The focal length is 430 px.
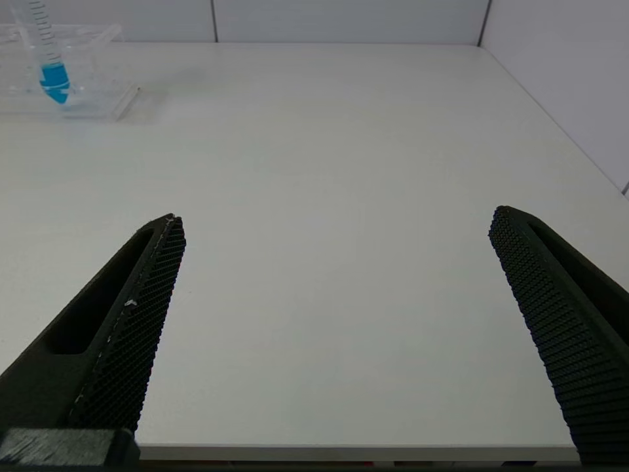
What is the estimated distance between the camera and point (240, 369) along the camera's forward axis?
0.257 meters

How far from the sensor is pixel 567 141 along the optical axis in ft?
1.570

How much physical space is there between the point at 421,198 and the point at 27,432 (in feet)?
1.202

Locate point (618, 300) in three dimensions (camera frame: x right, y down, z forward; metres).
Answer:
(0.061, 0.013, 0.085)

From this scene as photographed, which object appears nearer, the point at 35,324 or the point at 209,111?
the point at 35,324

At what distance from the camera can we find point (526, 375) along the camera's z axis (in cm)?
25.9

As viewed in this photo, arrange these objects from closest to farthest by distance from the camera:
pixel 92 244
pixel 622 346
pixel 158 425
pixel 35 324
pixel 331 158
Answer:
pixel 622 346
pixel 158 425
pixel 35 324
pixel 92 244
pixel 331 158

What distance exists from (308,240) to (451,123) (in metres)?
0.268

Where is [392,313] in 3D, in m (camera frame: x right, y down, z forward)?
(0.053, 0.053, 0.292)

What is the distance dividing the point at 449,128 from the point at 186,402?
408mm

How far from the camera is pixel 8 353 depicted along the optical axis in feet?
0.857

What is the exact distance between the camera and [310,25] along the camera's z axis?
693 mm

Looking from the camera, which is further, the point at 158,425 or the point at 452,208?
the point at 452,208

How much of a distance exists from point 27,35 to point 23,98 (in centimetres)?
8.9

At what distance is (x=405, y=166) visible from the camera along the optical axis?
43.3cm

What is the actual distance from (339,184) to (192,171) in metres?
0.145

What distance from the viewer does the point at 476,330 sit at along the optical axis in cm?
28.3

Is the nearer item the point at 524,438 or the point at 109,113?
the point at 524,438

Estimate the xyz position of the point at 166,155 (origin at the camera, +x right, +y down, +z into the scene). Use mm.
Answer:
(-154, -83, 440)

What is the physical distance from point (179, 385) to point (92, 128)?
35.9 centimetres

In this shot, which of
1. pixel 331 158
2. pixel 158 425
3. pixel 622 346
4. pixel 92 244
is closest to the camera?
pixel 622 346

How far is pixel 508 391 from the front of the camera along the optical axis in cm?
25.2

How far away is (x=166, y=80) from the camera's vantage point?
0.590 m
